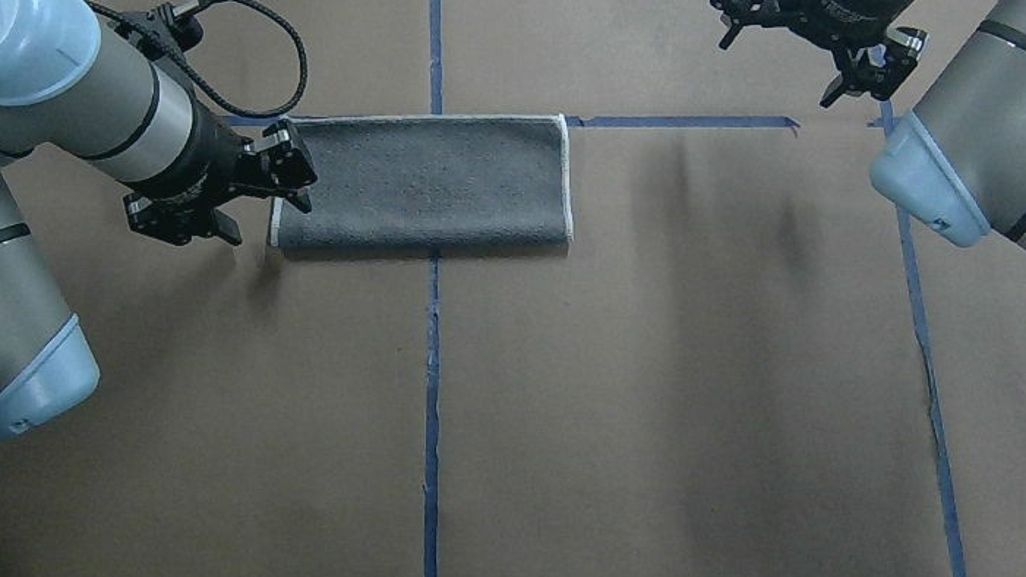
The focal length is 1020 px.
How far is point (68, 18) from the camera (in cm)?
54.4
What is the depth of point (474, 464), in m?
0.792
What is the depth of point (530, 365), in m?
0.819
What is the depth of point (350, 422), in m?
0.804
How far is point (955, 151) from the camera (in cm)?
56.3
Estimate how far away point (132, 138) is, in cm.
61.4
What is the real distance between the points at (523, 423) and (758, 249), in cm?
25.0
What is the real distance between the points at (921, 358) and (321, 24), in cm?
58.8
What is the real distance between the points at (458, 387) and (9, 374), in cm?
35.0
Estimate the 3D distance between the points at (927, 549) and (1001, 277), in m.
0.238
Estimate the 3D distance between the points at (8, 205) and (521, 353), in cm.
40.1
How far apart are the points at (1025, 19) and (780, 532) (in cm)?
41.2
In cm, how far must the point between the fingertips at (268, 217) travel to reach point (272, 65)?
16.3
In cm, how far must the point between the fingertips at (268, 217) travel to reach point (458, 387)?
20.7
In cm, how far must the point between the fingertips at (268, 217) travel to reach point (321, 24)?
20.7
